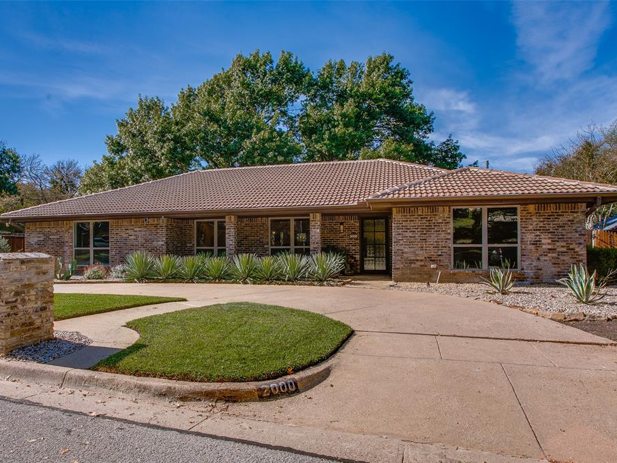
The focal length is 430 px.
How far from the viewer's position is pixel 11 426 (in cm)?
379

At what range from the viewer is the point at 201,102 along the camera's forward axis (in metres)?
31.4

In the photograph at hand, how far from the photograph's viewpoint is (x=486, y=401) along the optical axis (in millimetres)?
4310

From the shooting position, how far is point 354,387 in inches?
184

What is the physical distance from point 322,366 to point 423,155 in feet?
93.4

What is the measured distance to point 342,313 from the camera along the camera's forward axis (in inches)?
332

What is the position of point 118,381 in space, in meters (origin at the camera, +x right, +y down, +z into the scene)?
(-2.08, 1.64, 4.65)

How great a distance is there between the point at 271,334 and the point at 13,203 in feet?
142

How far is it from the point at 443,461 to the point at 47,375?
4.37m

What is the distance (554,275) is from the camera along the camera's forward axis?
43.8 ft

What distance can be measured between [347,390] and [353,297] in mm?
6043

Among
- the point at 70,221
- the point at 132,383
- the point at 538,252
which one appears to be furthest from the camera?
the point at 70,221

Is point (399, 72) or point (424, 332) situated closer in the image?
point (424, 332)

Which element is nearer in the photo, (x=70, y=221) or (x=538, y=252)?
(x=538, y=252)

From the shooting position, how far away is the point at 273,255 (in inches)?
701

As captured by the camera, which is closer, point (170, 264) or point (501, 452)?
point (501, 452)

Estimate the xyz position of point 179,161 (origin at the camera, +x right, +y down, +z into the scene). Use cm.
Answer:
(-871, -474, 2881)

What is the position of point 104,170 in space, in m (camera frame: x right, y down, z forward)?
(-15.05, -4.49, 31.38)

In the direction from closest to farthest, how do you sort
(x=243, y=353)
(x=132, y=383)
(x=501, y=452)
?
(x=501, y=452), (x=132, y=383), (x=243, y=353)

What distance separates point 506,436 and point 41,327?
5901mm

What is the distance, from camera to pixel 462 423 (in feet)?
12.7

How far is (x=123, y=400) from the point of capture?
14.5ft

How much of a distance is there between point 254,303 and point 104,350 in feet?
12.5
